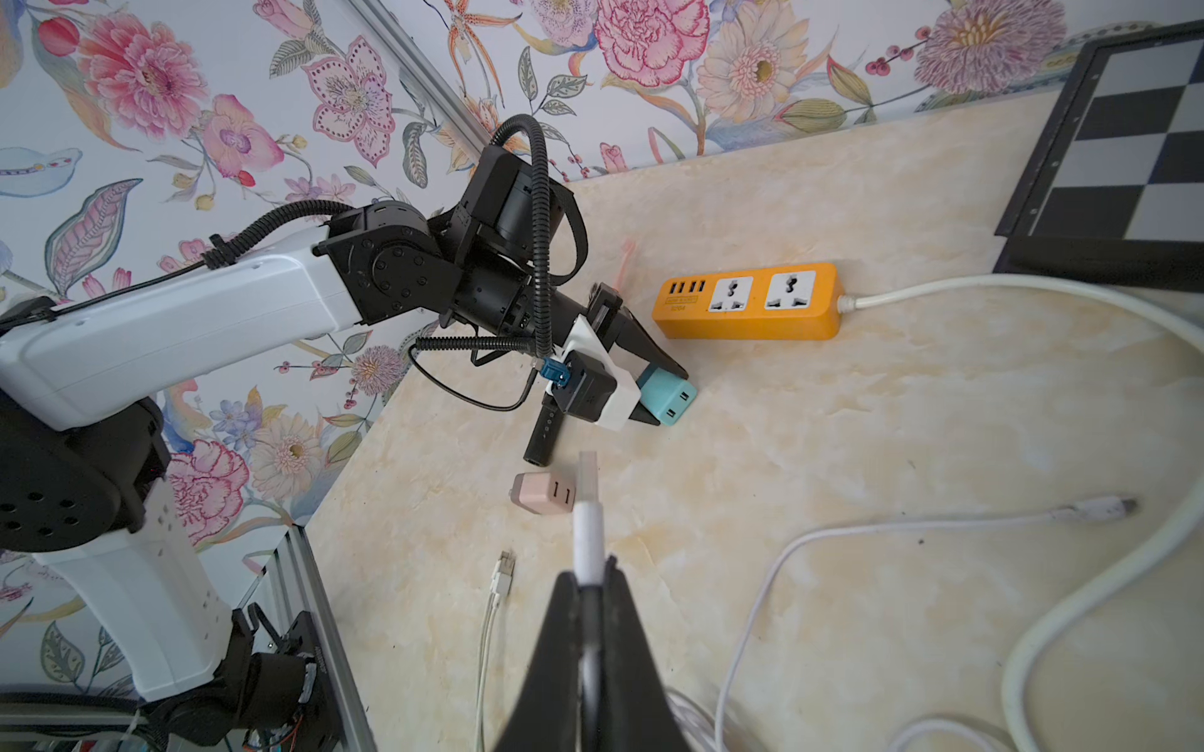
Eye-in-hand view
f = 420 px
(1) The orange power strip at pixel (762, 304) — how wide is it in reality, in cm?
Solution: For the orange power strip at pixel (762, 304), the width is 5.6cm.
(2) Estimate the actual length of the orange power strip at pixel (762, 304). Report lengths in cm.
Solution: The estimate for the length of the orange power strip at pixel (762, 304) is 15.7cm.
